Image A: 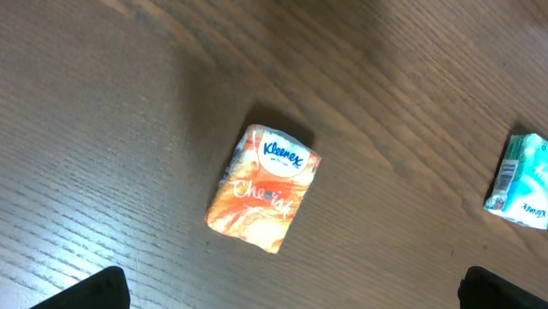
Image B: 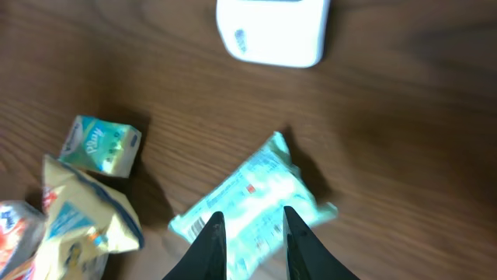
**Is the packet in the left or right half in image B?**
left

